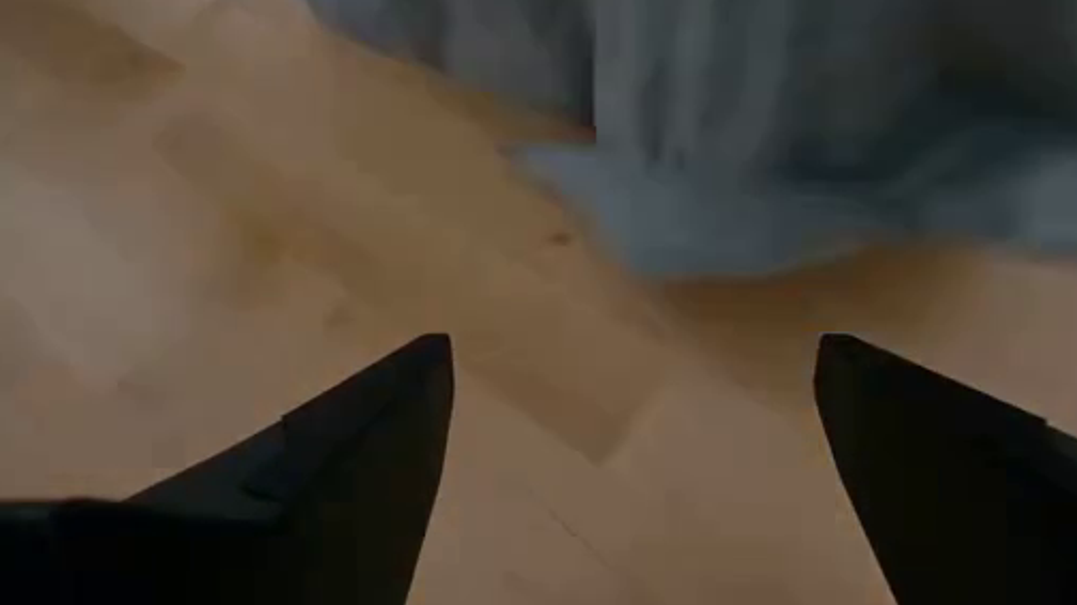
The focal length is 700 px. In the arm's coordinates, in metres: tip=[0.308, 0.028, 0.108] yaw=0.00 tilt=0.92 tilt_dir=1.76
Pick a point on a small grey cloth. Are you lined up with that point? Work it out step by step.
Small grey cloth: pixel (834, 30)
Spot straight below the gripper: (694, 496)
Gap right in the picture ≈ 0.055 m
Gap up in the picture ≈ 0.108 m
Picture right, in the arm's axes = (cos(yaw), sin(yaw)) = (cos(0.00), sin(0.00)) = (1.000, 0.000)
Picture up, in the arm's axes = (-sin(yaw), cos(yaw)) = (0.000, 1.000)
Move = gap right × picture right + gap up × picture up = 0.055 × (1.000, 0.000) + 0.108 × (0.000, 1.000) = (0.055, 0.108) m
Target = tip + move = (0.308, 0.028) + (0.055, 0.108) = (0.363, 0.136) m
Distance to move = √(0.055² + 0.108²) = 0.121 m
Lined up (within 0.02 m)? 0.121 ≥ 0.02, so no
